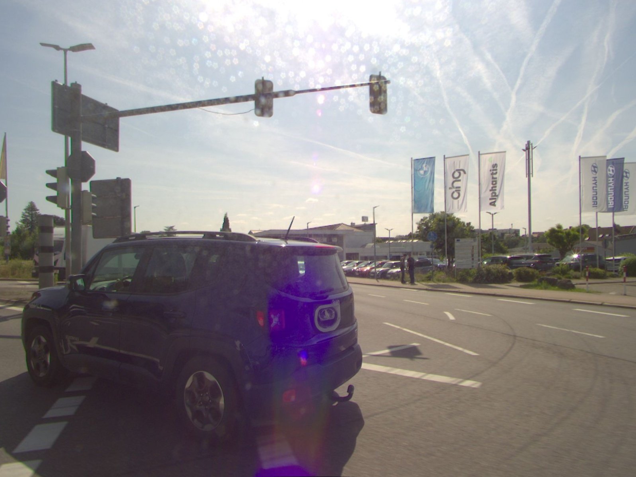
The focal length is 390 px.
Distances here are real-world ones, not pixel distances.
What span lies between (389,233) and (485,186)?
34.4 m

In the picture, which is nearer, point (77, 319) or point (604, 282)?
point (77, 319)

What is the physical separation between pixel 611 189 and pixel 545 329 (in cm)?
2499

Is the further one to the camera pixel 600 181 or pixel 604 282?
pixel 600 181

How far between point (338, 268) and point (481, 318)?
27.8ft

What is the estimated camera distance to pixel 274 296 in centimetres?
284

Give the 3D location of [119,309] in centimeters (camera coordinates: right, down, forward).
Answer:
(-186, 63, 358)

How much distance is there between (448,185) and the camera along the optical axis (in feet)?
85.3

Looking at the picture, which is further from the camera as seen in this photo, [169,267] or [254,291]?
[169,267]

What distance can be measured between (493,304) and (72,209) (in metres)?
13.9

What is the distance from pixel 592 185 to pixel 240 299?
1221 inches

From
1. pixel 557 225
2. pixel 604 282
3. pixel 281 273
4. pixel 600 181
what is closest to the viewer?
pixel 281 273

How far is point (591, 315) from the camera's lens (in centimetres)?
1117

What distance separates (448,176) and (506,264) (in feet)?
21.3

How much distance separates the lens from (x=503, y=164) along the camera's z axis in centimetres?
2503

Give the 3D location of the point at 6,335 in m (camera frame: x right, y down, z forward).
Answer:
(-5.73, 1.71, 6.97)

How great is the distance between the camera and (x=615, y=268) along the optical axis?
28.5m

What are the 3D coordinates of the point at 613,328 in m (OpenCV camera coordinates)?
(6.59, 1.93, 8.89)

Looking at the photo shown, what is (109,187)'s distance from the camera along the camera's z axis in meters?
19.0

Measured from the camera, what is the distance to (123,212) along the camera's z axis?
18827mm

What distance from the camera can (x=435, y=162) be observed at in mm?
26093

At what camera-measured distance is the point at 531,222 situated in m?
36.4

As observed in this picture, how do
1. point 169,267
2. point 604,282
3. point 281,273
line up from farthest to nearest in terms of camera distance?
point 604,282
point 169,267
point 281,273
